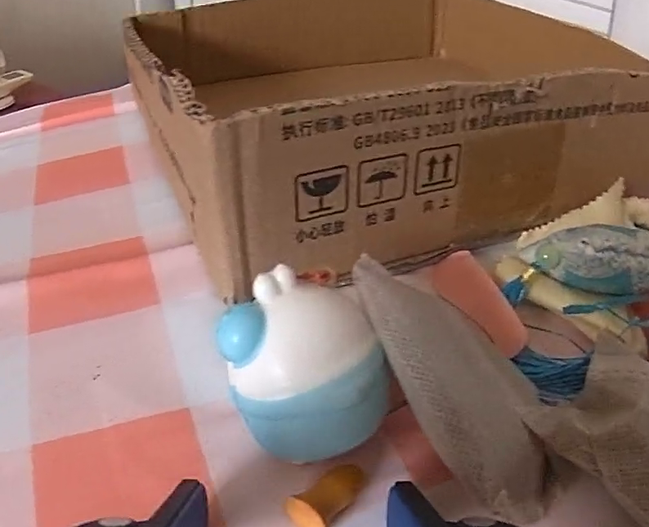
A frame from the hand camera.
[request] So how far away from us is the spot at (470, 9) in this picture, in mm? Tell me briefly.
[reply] Looks like 430 millimetres.
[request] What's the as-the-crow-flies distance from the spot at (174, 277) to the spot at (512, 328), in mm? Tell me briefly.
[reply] About 136 millimetres.
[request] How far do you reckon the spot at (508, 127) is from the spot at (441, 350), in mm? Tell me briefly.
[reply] The distance is about 114 millimetres.
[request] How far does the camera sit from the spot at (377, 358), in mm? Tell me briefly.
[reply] Looks like 159 millimetres.
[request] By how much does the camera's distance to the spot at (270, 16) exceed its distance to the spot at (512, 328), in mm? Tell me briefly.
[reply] My estimate is 208 millimetres.
